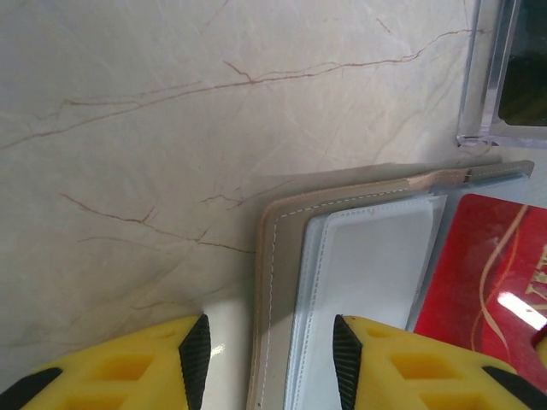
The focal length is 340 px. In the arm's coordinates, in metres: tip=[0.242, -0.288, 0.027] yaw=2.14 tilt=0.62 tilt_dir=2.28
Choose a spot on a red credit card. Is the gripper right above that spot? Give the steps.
Red credit card: pixel (487, 282)
Spot straight below the gripper: (262, 323)
Gap right in the picture ≈ 0.074 m
Gap up in the picture ≈ -0.001 m
Picture right, in the arm's axes = (cos(yaw), sin(yaw)) = (cos(2.14), sin(2.14)) = (-0.539, 0.842)
Picture up, in the arm's axes = (-sin(yaw), cos(yaw)) = (-0.842, -0.539)
Move = gap right * picture right + gap up * picture up = 0.074 * (-0.539, 0.842) + (-0.001) * (-0.842, -0.539) = (-0.039, 0.063) m
New position = tip + move = (0.242, -0.288) + (-0.039, 0.063) = (0.203, -0.225) m
Distance to move = sqrt((-0.039)^2 + 0.063^2) = 0.074 m
Lined up (within 0.02 m)? 0.074 >= 0.02, so no
